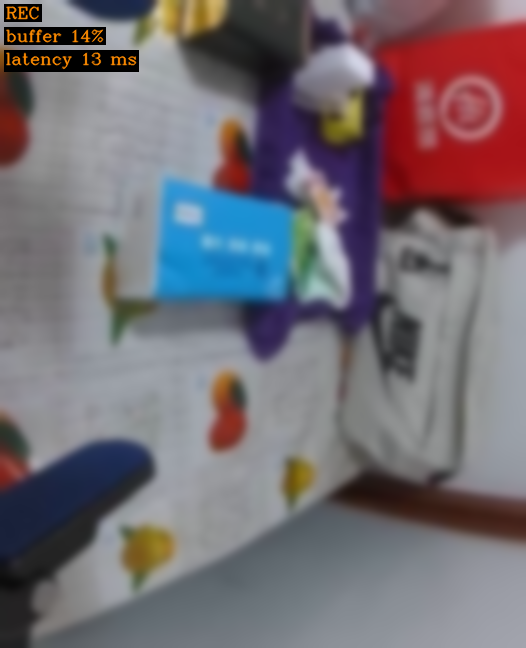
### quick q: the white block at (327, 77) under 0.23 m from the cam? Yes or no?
No

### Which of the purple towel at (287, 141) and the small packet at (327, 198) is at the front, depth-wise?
purple towel

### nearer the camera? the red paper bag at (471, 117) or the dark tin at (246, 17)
dark tin

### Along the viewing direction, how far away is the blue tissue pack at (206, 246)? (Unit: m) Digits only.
0.371

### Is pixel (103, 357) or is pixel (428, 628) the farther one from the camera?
pixel (428, 628)

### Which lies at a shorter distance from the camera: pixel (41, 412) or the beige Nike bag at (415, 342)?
pixel (41, 412)

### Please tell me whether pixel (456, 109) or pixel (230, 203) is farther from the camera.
pixel (456, 109)

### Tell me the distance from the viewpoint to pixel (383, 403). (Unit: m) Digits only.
0.631

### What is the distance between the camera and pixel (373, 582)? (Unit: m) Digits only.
0.631

